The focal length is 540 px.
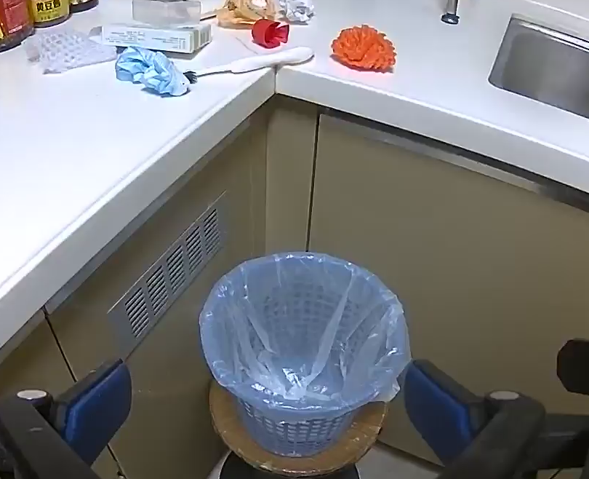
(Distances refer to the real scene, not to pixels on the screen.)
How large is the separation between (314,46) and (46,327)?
1.530 ft

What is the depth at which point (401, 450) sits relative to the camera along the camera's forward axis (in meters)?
1.11

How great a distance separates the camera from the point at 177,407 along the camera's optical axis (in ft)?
2.41

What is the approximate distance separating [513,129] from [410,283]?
0.942 feet

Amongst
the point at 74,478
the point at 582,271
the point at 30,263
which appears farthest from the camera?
the point at 582,271

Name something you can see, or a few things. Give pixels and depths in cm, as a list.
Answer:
- blister pack [67, 53]: 59.5 cm
- blue crumpled mask [150, 70]: 55.2 cm
- crumpled wrapper [246, 4]: 68.1 cm
- white brush [246, 64]: 59.1 cm
- white paper wad [298, 6]: 70.0 cm
- red cap [269, 33]: 64.3 cm

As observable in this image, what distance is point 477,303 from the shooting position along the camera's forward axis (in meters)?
0.71

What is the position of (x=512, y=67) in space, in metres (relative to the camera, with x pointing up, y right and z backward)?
(0.309, 0.396, -0.890)

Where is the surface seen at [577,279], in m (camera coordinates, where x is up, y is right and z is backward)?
(-0.049, 0.351, -0.604)

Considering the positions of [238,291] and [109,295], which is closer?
[109,295]

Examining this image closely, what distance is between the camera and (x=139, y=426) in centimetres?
64.4

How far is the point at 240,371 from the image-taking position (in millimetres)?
735

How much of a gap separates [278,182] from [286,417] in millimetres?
336

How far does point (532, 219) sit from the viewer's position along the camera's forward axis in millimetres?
592

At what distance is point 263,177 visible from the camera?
2.453 feet

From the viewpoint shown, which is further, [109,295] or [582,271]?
[582,271]

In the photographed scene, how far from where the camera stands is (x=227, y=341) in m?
0.69

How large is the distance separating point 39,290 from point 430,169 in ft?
1.47
